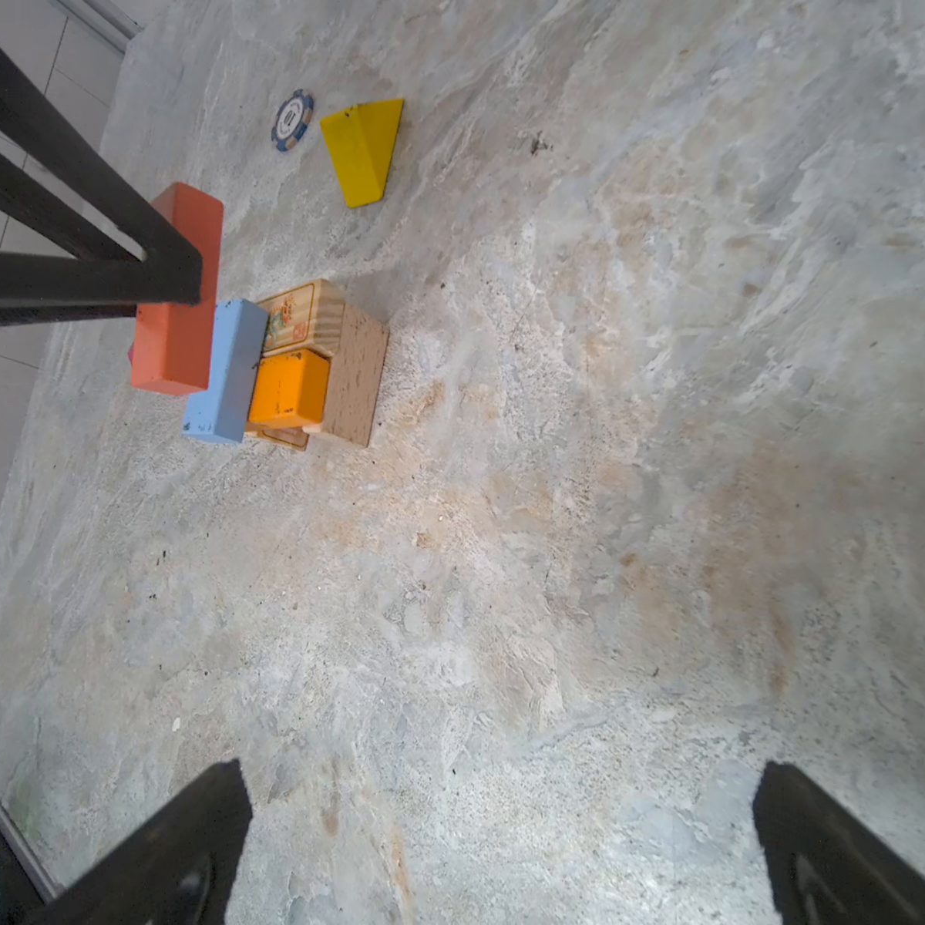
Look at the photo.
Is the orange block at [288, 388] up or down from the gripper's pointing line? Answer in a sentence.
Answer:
For pointing at the orange block at [288, 388], the required vertical shift in gripper coordinates is up.
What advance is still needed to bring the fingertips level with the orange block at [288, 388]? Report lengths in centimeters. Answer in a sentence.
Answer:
The along-axis distance from the fingertips to the orange block at [288, 388] works out to 16.5 centimeters.
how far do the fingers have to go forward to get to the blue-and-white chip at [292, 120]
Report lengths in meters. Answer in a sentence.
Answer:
The axial distance from the jaws to the blue-and-white chip at [292, 120] is 0.363 meters.
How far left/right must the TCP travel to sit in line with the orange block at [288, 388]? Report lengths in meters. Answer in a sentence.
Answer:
Measured sideways from the fingers, the position of the orange block at [288, 388] is 0.090 meters to the left.
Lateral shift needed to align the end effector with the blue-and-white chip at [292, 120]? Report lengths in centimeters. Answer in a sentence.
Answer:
The lateral move that lines the hand up with the blue-and-white chip at [292, 120] is 13.4 centimeters to the left.
